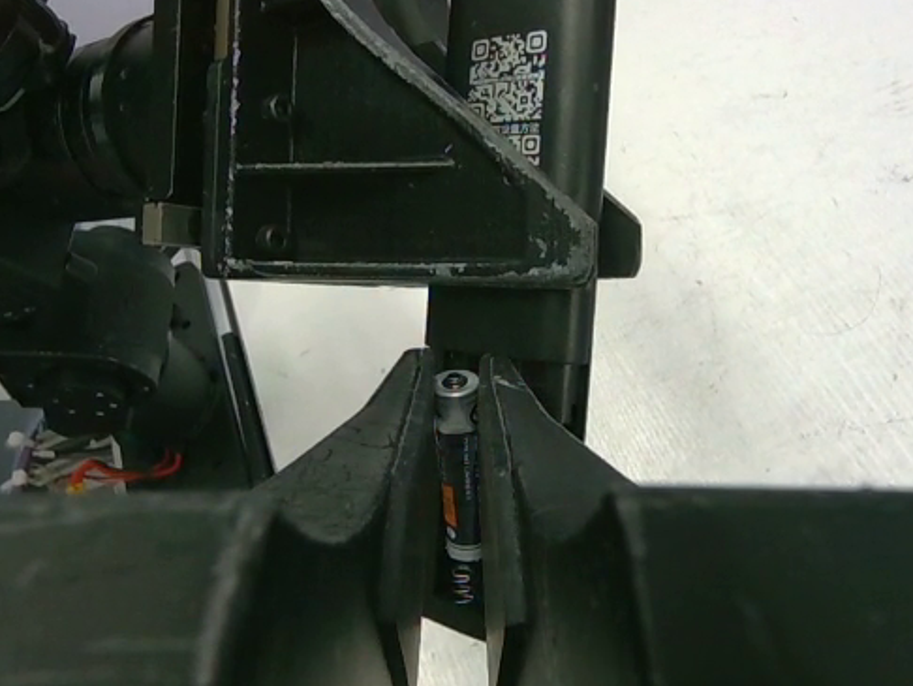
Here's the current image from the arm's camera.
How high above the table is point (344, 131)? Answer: ~27.0 cm
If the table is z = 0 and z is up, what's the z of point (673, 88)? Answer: ~0.0 cm
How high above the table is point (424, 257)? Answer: ~26.1 cm
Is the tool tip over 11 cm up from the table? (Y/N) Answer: Y
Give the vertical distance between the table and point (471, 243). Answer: ~26.5 cm
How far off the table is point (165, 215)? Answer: ~27.2 cm
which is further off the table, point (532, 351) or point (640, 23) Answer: point (532, 351)
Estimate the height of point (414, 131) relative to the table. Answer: ~27.4 cm
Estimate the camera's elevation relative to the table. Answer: ~39.2 cm
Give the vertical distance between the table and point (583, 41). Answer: ~28.6 cm
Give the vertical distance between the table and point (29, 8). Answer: ~27.9 cm
